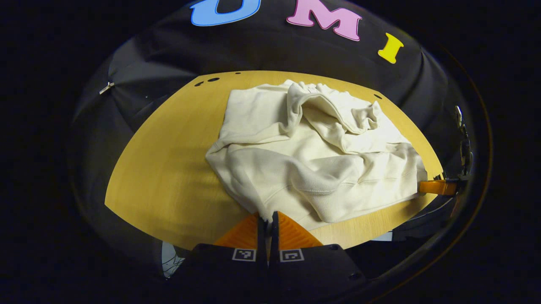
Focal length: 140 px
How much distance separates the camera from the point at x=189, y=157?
Somewhere near 20.7 centimeters.
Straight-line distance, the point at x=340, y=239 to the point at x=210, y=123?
My estimate is 33.3 centimeters.
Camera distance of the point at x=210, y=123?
27.0 centimeters from the camera.
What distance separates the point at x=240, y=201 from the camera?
Its depth is about 15.5 centimeters.
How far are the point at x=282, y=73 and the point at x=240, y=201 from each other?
About 65.0 centimeters, straight-line.
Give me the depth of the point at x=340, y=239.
It's roughly 12.4 centimeters from the lens.
